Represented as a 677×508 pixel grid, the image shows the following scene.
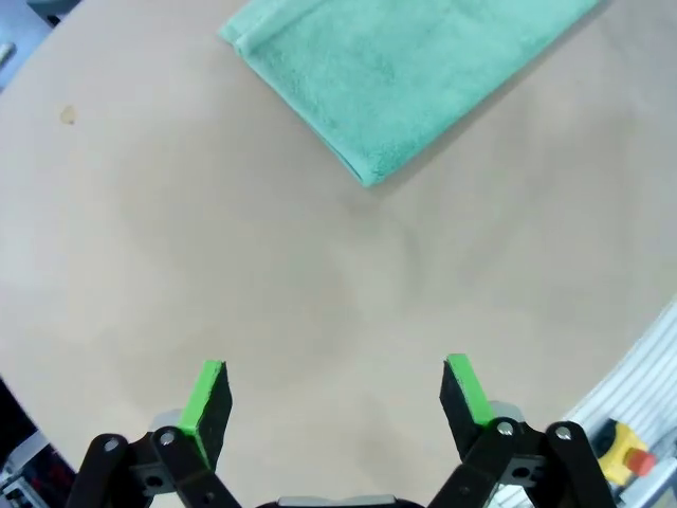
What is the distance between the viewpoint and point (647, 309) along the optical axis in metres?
0.287

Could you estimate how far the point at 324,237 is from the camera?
274mm

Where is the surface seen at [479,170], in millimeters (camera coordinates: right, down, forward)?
(107, -67, 271)

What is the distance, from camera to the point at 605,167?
0.272 meters

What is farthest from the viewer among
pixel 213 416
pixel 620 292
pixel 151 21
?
pixel 620 292

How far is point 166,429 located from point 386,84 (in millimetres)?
258

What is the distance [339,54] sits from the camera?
10.17 inches

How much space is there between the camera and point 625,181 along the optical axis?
27.3 centimetres

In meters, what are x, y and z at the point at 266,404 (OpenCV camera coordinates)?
(-0.056, 0.115, 0.288)

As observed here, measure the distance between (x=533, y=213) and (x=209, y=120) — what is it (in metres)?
0.259

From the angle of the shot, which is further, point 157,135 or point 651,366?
point 651,366

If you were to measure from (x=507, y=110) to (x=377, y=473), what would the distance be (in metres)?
0.318

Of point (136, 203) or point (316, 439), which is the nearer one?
point (136, 203)

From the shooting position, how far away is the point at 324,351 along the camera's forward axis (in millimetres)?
283

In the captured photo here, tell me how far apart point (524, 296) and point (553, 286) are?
0.030m

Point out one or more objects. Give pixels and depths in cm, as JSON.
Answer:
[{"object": "green towel", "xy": [413, 74], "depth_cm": 26.1}]

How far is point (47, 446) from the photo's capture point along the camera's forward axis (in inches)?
41.83

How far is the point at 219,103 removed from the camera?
10.30 inches
